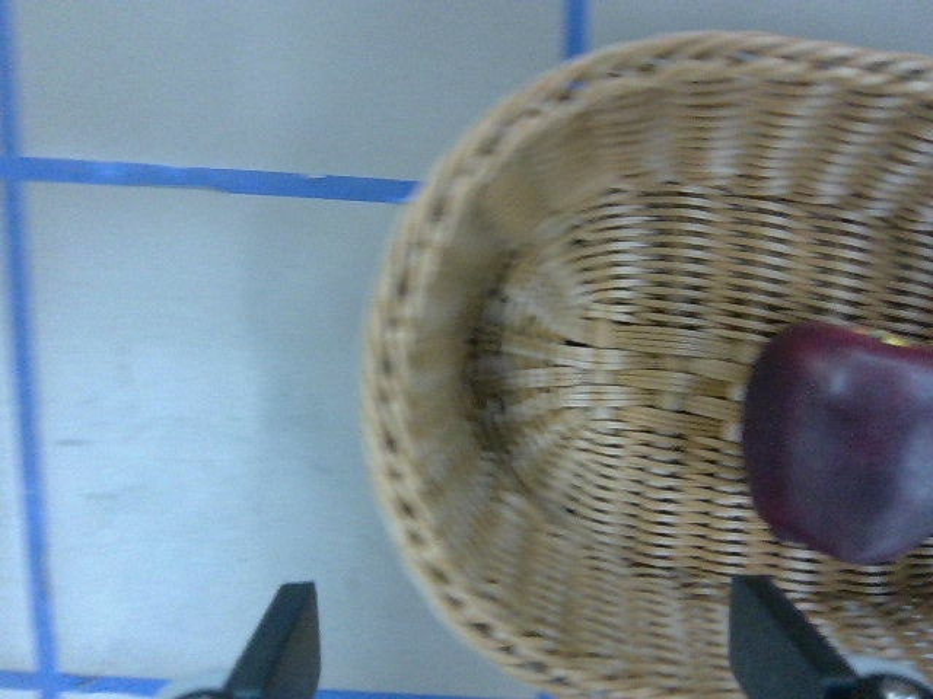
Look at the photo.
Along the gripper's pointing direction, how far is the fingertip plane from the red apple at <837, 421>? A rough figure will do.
8 centimeters

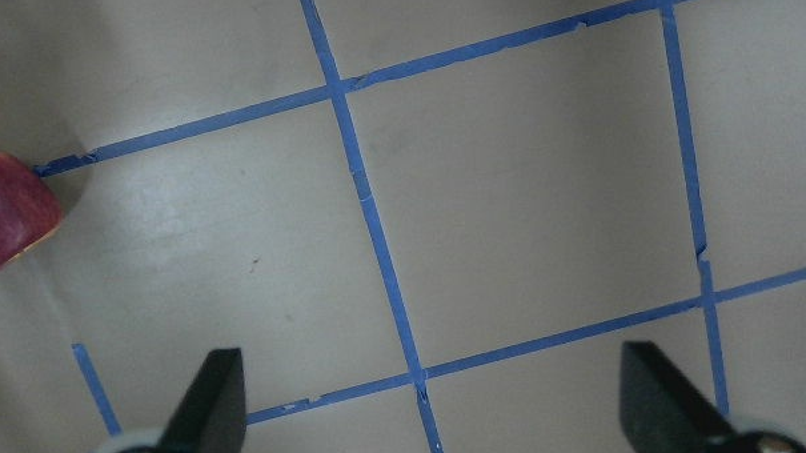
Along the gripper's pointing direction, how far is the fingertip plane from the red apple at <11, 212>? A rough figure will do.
22 centimeters

